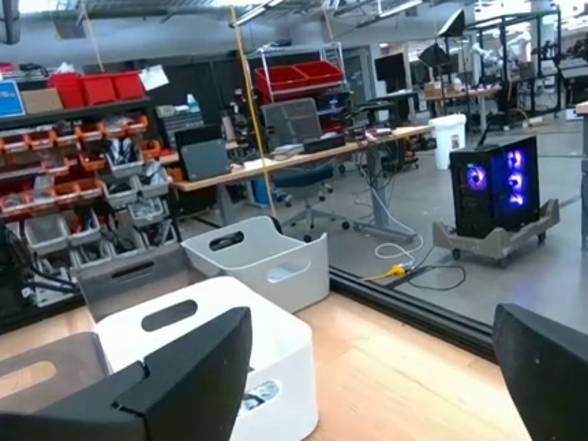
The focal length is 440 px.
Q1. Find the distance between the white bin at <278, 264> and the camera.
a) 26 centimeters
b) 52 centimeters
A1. b

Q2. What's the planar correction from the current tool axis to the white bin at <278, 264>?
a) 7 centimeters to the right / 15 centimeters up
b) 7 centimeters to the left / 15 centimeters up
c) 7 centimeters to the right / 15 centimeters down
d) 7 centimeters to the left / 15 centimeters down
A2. d

